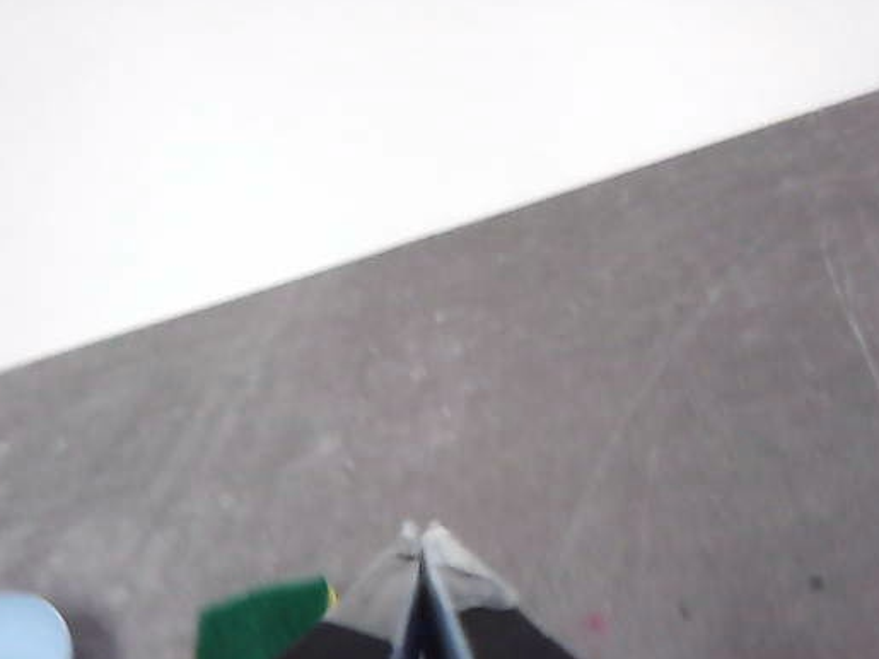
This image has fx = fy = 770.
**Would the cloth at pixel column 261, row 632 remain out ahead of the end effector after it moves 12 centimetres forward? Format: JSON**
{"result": true}

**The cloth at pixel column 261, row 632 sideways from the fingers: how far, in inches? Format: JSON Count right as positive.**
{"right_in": -2.8}

